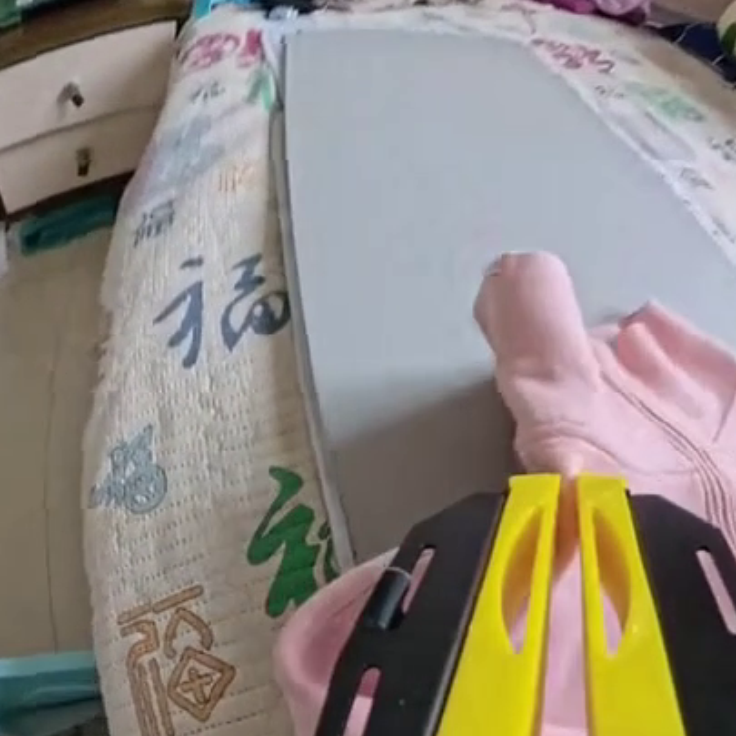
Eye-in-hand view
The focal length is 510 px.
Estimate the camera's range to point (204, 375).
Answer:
It's roughly 39.0 cm from the lens.
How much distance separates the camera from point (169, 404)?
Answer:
Somewhere near 37.8 cm.
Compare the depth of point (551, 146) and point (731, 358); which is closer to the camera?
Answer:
Point (731, 358), by the look of it.
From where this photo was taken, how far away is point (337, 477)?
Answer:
Looks like 30.7 cm.
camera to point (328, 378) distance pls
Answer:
Maybe 35.2 cm.
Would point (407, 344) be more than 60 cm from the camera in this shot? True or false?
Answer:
false
